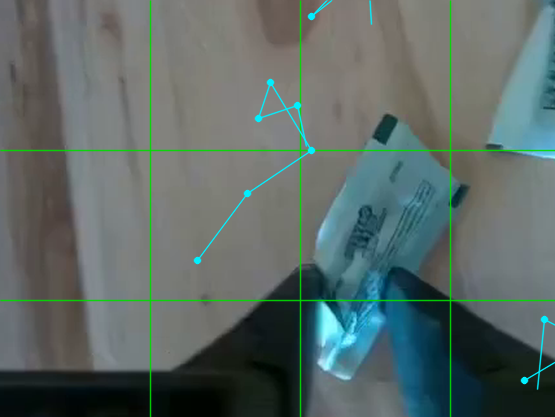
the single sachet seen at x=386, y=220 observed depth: 0.101 m
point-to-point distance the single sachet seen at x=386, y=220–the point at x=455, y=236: 0.022 m
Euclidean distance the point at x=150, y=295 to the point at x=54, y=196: 0.037 m
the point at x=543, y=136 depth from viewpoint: 0.104 m
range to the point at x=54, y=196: 0.117 m
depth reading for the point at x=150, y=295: 0.112 m
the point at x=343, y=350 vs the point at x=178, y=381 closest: the point at x=178, y=381
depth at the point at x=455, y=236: 0.107 m
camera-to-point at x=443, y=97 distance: 0.111 m
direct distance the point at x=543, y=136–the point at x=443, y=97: 0.028 m
